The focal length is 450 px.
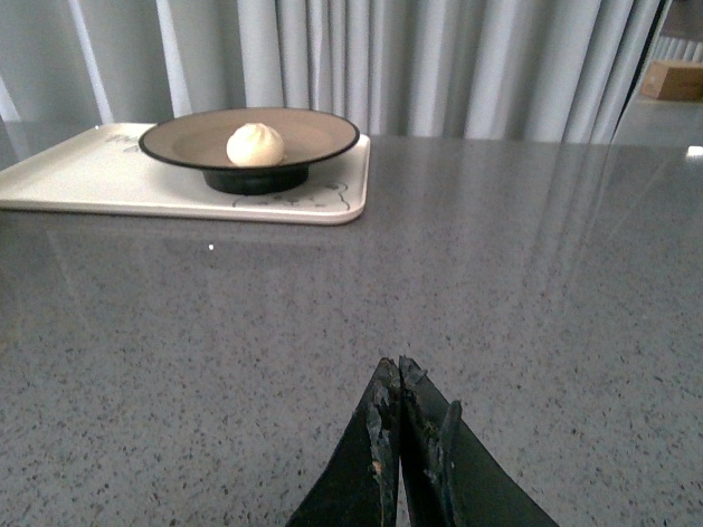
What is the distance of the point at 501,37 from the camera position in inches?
23.85

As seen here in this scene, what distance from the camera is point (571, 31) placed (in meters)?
0.596

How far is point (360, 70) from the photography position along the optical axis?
635 mm

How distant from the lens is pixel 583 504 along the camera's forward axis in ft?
0.605

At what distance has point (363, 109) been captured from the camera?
2.195 feet

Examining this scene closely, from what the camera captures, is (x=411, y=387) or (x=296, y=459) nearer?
(x=411, y=387)

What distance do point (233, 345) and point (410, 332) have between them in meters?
0.109

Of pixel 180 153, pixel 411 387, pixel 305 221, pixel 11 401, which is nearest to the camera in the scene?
pixel 411 387

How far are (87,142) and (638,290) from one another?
2.168 ft

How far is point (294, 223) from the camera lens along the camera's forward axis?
1.343 ft

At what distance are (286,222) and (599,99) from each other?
0.513 m

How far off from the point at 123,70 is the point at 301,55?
0.271 m

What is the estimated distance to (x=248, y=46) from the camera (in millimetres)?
625

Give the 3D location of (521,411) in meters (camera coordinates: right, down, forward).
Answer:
(0.087, 0.076, 0.227)

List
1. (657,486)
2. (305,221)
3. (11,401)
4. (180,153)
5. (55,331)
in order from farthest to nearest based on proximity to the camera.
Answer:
(180,153), (305,221), (55,331), (11,401), (657,486)

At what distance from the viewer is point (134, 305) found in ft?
0.980

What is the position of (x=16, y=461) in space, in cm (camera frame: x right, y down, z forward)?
(-15.0, 8.9, 19.6)

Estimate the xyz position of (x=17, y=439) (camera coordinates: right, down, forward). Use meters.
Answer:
(-0.158, 0.083, 0.206)

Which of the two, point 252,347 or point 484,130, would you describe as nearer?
point 252,347

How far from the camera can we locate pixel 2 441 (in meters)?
0.205

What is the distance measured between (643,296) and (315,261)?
0.801ft

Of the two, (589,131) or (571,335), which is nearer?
(571,335)

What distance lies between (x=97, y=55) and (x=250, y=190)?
38.6 cm
